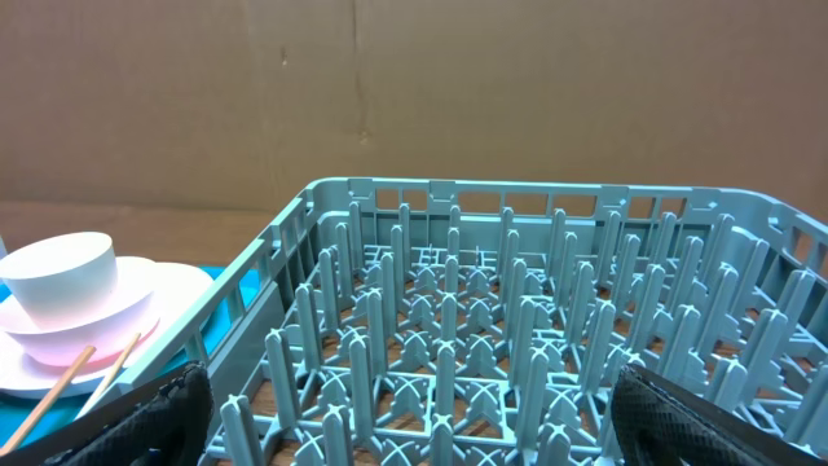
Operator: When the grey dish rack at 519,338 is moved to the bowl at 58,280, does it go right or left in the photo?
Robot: Left.
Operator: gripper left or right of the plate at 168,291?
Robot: Right.
